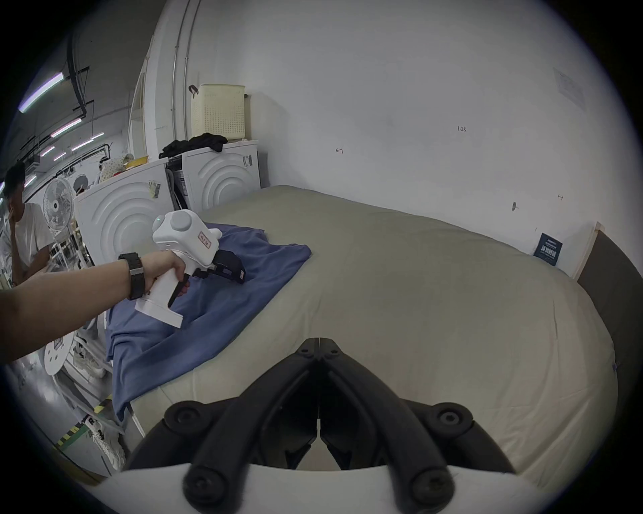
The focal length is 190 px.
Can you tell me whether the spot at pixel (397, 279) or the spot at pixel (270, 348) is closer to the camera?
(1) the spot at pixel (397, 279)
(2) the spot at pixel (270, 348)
2

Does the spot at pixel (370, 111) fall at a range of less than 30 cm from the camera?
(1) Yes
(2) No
2

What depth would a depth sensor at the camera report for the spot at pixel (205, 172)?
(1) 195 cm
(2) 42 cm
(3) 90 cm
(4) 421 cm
3

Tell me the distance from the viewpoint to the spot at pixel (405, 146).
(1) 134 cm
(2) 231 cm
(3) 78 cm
3

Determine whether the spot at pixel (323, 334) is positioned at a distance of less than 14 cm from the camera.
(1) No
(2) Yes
1

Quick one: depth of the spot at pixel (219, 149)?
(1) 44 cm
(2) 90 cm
2

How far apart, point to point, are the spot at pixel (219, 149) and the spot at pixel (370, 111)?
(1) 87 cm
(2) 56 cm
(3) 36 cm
1

